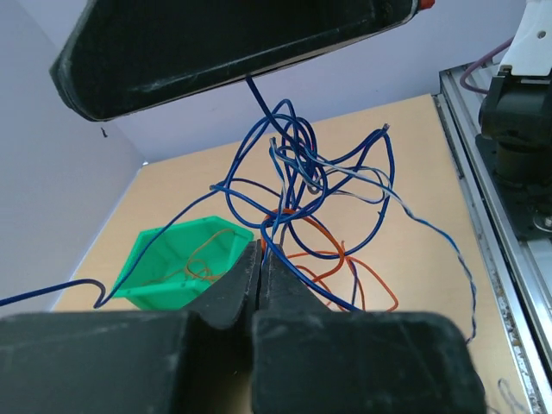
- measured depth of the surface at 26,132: 0.626 meters
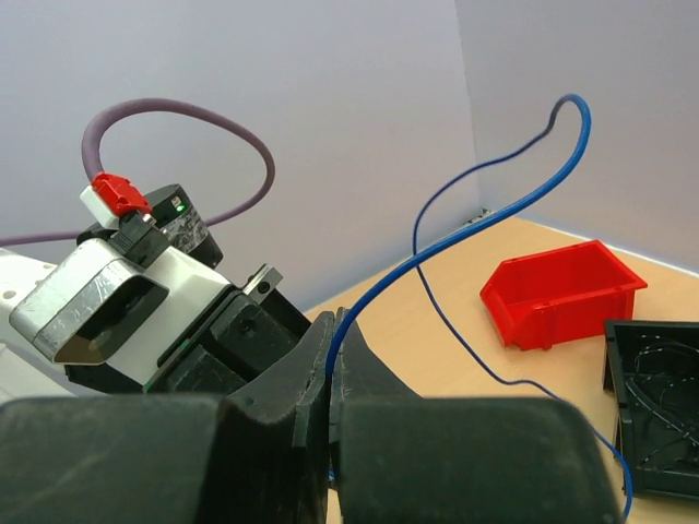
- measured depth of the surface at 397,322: 0.702 meters
